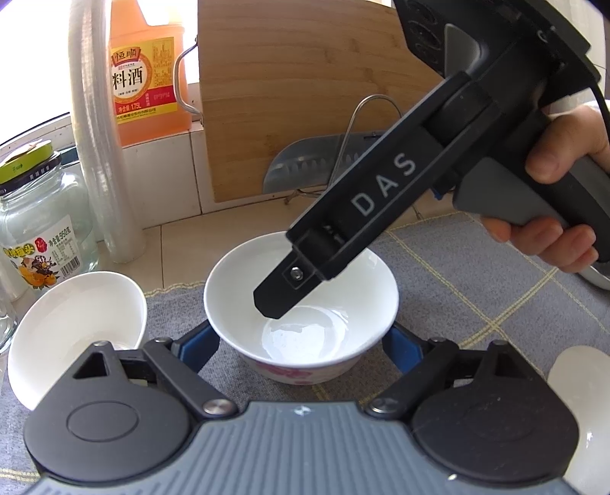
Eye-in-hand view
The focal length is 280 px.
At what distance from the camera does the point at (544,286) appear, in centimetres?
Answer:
23.1
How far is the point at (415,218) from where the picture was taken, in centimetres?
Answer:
34.0
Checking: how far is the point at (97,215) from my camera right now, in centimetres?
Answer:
23.1
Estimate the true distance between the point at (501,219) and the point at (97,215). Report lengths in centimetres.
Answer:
32.4
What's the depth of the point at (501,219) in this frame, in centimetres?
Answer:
10.2
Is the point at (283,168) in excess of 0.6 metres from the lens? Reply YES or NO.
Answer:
NO
